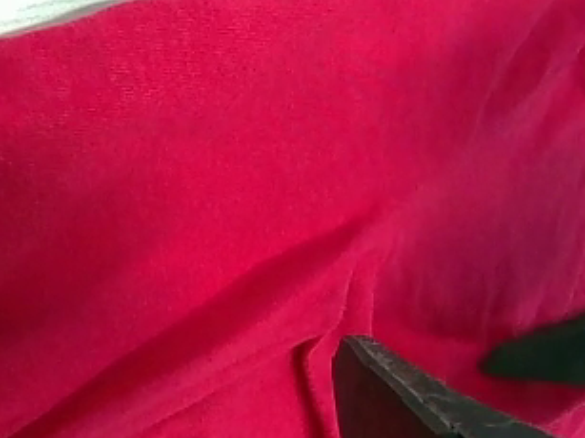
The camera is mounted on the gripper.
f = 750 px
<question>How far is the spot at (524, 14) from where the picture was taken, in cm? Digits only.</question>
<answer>26.7</answer>
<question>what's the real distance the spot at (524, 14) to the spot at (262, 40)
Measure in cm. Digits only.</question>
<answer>11.9</answer>
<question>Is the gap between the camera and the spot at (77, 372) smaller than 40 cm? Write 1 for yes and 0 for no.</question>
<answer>1</answer>
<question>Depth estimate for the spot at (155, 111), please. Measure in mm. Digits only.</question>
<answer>166</answer>
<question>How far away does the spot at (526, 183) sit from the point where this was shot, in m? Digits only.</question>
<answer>0.302</answer>
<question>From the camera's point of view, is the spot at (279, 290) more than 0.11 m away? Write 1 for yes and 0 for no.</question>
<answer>1</answer>
